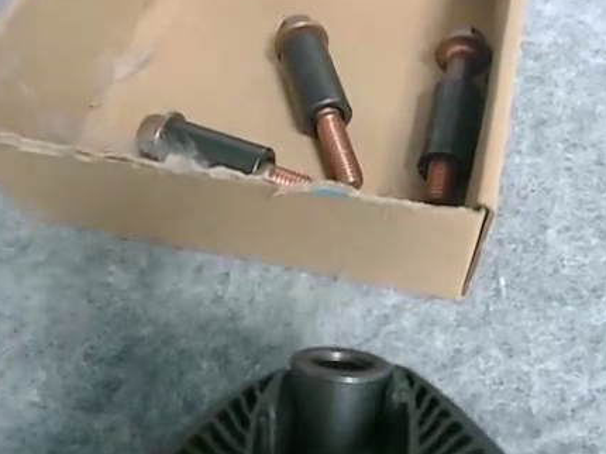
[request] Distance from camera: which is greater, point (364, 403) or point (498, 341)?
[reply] Point (498, 341)
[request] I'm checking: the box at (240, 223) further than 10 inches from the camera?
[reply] No
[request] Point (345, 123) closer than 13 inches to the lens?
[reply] Yes
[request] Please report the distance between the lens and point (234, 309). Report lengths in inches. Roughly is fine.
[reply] 8 inches
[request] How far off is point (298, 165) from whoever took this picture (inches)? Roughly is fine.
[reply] 9 inches
